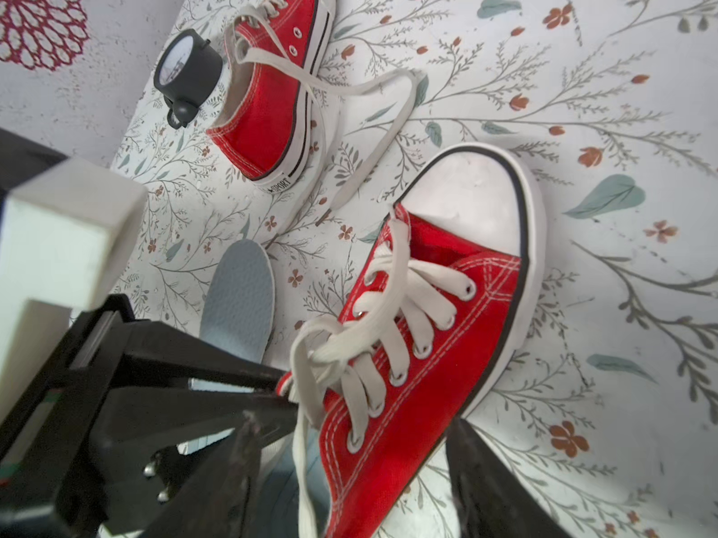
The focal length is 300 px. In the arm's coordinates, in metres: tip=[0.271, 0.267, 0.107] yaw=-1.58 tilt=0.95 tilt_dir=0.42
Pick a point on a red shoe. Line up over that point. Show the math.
Red shoe: pixel (443, 297)
Where the gripper would land: (413, 423)
Offset right in the image ≈ 0.020 m
Offset up in the image ≈ 0.051 m
Image right, in the arm's axes = (cos(yaw), sin(yaw)) = (cos(-1.58), sin(-1.58)) = (-0.009, -1.000)
Image up, in the arm's axes = (-sin(yaw), cos(yaw)) = (1.000, -0.009)
Move = offset right * image right + offset up * image up = 0.020 * (-0.009, -1.000) + 0.051 * (1.000, -0.009) = (0.051, -0.020) m
Goal = tip + move = (0.271, 0.267) + (0.051, -0.020) = (0.322, 0.247) m
Length of the move = sqrt(0.051^2 + (-0.020)^2) = 0.055 m
Lined up before the move (within 0.02 m)? 0.055 >= 0.02, so no
